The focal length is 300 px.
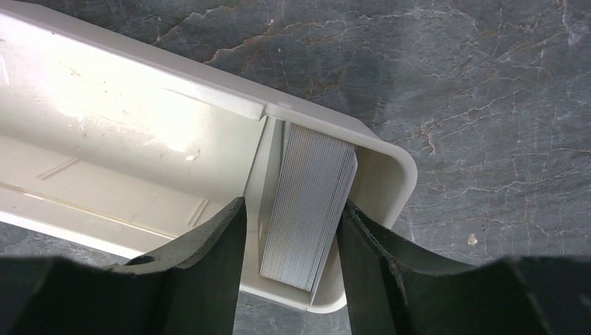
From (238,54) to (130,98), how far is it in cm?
6.9

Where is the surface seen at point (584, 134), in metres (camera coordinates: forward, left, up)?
(0.176, -0.171, 0.020)

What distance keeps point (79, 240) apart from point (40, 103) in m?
0.093

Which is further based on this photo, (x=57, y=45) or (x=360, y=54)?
(x=360, y=54)

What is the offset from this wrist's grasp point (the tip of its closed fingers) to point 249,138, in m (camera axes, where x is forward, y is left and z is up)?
(0.032, 0.025, 0.035)

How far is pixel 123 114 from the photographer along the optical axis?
18.0 centimetres

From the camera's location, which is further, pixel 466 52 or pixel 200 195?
pixel 200 195

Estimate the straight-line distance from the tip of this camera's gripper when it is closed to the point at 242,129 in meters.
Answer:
0.058

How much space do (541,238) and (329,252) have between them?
164mm

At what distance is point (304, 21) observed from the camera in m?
0.160

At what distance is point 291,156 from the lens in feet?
0.396

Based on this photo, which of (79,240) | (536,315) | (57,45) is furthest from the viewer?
(79,240)

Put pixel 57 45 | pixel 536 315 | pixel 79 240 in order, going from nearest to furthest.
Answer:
pixel 536 315, pixel 57 45, pixel 79 240

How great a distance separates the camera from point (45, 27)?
106 millimetres

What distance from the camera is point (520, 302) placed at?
0.108 ft

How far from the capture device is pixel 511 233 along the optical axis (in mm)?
205

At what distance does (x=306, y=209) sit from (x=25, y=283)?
102 millimetres

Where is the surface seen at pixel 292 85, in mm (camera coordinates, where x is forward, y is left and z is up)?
(173, 1, 48)

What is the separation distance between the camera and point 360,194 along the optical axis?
0.147 metres

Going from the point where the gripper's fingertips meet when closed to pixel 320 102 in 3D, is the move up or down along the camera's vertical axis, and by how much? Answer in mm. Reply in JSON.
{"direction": "up", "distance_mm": 55}

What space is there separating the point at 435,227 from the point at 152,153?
0.194 m

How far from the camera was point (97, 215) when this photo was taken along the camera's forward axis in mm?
161

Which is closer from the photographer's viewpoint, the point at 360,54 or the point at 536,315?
the point at 536,315

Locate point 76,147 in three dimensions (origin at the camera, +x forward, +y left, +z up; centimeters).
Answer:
(19.0, 13.8, 1.3)

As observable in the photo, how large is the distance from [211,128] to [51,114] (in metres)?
0.099

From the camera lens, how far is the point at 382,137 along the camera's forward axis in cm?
18.2

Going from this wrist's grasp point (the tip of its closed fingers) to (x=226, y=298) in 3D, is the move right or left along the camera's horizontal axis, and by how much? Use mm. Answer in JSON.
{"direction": "left", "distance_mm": 21}
